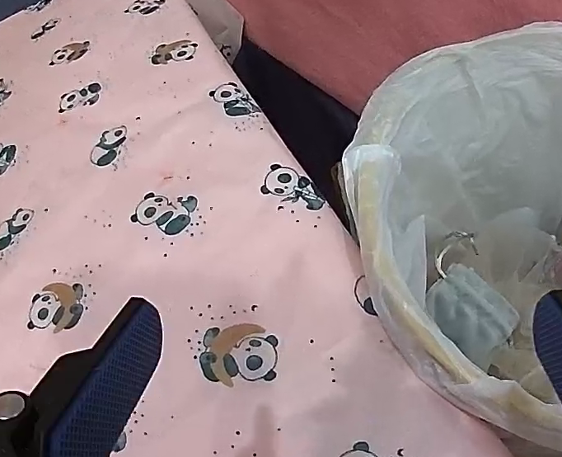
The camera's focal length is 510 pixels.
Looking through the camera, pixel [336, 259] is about 23 cm away.
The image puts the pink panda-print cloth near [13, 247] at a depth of 27 cm.
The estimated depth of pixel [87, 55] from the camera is 37 cm.
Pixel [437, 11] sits 37 cm from the camera.
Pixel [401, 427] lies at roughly 19 cm from the camera.
